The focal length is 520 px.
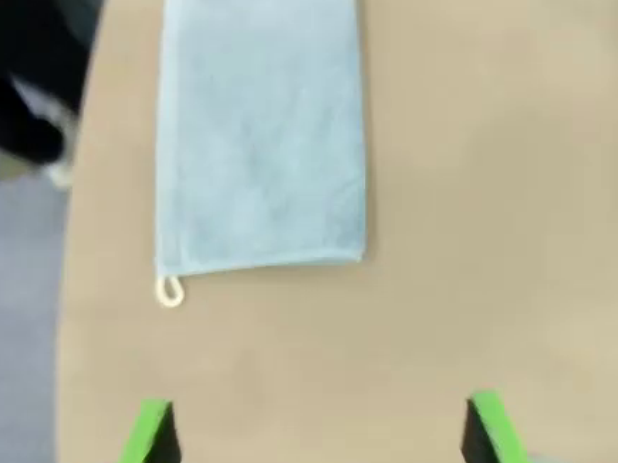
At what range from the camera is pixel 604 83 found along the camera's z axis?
406 mm

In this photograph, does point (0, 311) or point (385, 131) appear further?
point (0, 311)

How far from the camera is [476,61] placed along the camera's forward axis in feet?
1.381

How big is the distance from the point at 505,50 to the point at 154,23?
331 mm

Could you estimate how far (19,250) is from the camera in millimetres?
1413

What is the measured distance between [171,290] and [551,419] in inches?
12.78

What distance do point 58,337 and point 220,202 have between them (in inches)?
7.42

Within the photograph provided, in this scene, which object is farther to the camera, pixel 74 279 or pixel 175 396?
pixel 74 279

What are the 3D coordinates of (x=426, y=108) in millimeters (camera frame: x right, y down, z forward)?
(98, -104, 417)

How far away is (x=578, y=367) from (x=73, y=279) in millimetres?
433

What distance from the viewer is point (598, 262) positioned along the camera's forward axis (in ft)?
1.236

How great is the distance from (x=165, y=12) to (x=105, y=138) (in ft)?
0.457

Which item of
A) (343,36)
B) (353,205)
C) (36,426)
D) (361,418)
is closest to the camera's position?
(361,418)

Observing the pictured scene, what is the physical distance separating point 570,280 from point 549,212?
58mm

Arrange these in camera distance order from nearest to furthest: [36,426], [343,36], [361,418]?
[361,418] < [343,36] < [36,426]

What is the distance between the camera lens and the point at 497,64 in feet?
1.373

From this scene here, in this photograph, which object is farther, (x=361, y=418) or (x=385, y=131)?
(x=385, y=131)

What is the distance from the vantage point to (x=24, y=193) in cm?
144.9

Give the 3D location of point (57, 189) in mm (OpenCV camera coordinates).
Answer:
(-761, -136, 1435)

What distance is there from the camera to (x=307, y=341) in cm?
39.0

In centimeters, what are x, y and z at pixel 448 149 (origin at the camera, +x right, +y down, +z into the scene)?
(11.3, -6.8, 40.8)

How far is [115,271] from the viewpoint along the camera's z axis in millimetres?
418

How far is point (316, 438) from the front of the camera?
373mm
